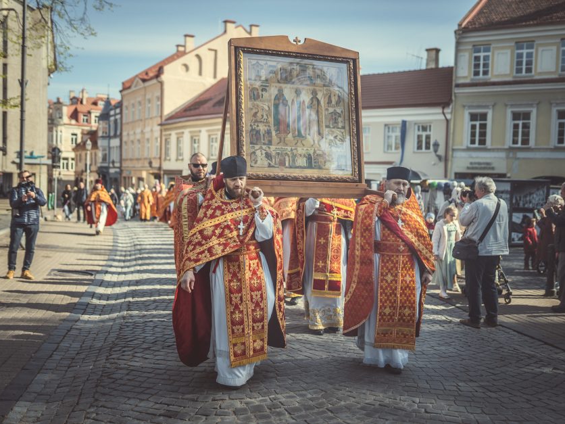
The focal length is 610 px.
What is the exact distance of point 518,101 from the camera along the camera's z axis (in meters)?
30.9

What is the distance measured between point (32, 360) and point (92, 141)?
2818 inches

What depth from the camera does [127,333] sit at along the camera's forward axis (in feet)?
24.0

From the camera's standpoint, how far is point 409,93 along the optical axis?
34978mm

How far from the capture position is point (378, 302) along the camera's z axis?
6.04m

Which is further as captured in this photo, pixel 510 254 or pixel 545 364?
pixel 510 254

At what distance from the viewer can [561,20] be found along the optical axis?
96.8ft

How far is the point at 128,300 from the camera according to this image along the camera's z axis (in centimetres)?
959

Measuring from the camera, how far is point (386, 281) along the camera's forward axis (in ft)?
19.8

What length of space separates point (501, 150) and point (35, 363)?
28957mm

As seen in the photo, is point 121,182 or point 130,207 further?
point 121,182

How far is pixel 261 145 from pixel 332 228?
91.5 inches

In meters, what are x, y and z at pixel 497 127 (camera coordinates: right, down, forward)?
(10.90, -4.29, 31.22)

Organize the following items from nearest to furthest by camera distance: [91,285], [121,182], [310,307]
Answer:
[310,307] < [91,285] < [121,182]

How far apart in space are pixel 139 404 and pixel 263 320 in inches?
49.8

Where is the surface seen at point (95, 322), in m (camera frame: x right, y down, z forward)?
(-2.47, 1.46, 8.10)

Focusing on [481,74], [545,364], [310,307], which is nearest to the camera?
[545,364]

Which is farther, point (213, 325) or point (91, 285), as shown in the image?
point (91, 285)

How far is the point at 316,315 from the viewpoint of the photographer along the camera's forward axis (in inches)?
299

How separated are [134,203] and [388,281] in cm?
3250

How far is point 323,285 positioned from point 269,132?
2443 millimetres

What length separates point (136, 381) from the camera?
5489 millimetres

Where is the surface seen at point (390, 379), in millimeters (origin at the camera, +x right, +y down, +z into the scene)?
(1006, 1555, 5697)
